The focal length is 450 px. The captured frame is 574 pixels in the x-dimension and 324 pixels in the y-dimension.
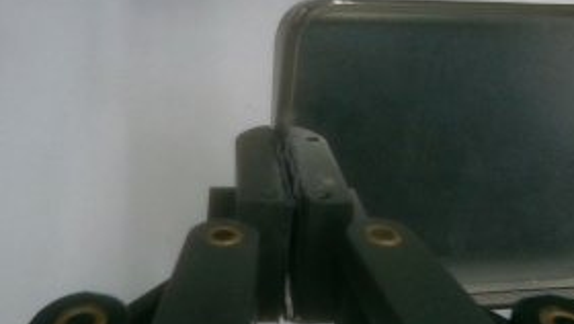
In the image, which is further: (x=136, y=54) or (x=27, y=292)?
(x=136, y=54)

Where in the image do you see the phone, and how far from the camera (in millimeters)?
[466, 142], 119 millimeters

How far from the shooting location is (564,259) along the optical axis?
0.452 feet

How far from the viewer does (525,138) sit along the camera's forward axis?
0.405ft

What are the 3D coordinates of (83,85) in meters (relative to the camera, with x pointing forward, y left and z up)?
(0.213, 0.103, 0.039)

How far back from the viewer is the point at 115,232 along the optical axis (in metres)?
0.18

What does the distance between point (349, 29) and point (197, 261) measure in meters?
0.07

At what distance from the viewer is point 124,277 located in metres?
0.17

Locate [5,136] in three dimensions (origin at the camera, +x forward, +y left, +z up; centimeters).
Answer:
(18.8, 12.8, 1.1)

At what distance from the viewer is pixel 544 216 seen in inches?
5.15

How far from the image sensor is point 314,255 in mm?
77

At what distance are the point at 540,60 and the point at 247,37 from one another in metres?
0.17

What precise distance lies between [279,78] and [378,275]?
0.198ft

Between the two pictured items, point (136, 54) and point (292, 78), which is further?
point (136, 54)

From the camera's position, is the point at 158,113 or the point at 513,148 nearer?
the point at 513,148

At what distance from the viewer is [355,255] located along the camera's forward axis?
0.223 feet

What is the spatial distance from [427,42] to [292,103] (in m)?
0.04

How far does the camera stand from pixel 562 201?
0.13 m
